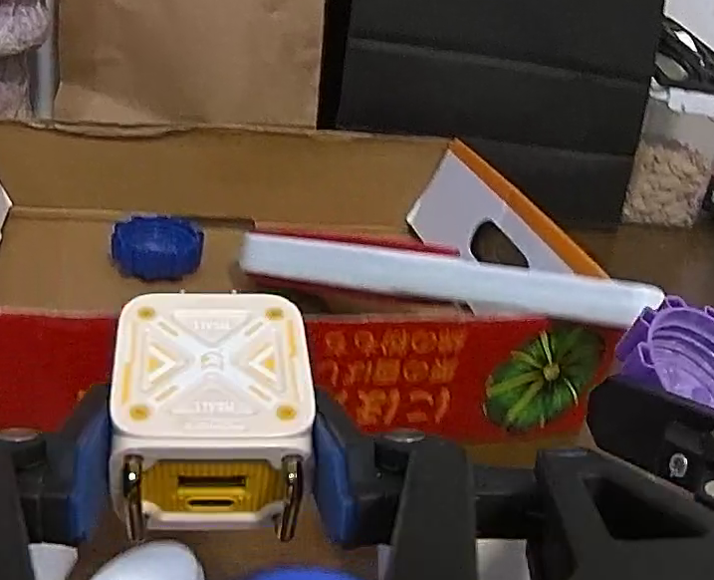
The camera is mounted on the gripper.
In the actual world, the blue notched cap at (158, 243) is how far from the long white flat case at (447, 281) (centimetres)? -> 17.4cm
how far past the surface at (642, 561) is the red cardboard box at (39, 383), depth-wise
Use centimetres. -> 18.7cm
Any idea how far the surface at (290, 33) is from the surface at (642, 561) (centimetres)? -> 50.8cm
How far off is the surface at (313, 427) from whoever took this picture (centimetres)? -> 13.5cm
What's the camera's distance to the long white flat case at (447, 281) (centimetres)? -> 33.2cm
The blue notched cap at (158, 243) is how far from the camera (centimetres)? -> 41.1cm
